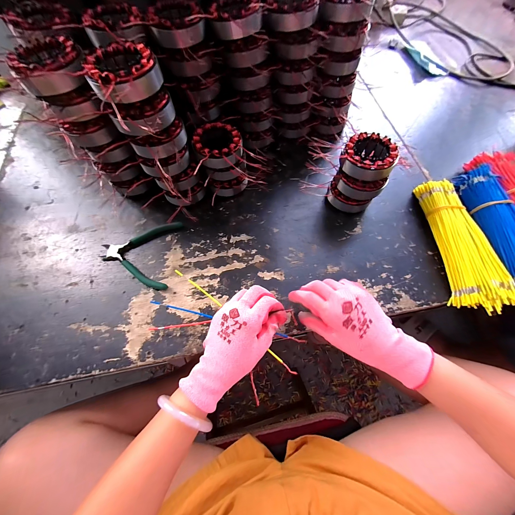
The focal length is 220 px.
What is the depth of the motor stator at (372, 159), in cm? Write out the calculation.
Edge pixels: (340, 156), (399, 156)
Physical size across the line of sight ≈ 10.2 cm
Size in pixels = 399 - 340 = 59 px
Distance = focal length · physical size / size in pixels = 220 · 10.2 / 59 = 38.0 cm
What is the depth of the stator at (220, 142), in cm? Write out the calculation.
Edge pixels: (192, 144), (242, 144)
Physical size across the line of sight ≈ 9.1 cm
Size in pixels = 242 - 192 = 50 px
Distance = focal length · physical size / size in pixels = 220 · 9.1 / 50 = 40.0 cm
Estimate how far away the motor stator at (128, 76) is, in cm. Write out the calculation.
Edge pixels: (85, 75), (163, 75)
Physical size across the line of sight ≈ 10.0 cm
Size in pixels = 163 - 85 = 78 px
Distance = focal length · physical size / size in pixels = 220 · 10.0 / 78 = 28.2 cm
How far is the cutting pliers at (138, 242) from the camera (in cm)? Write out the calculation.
Edge pixels: (101, 259), (183, 225)
Physical size across the line of sight ≈ 16.2 cm
Size in pixels = √((183 - 101)² + (259 - 225)²) = 89 px
Distance = focal length · physical size / size in pixels = 220 · 16.2 / 89 = 40.0 cm
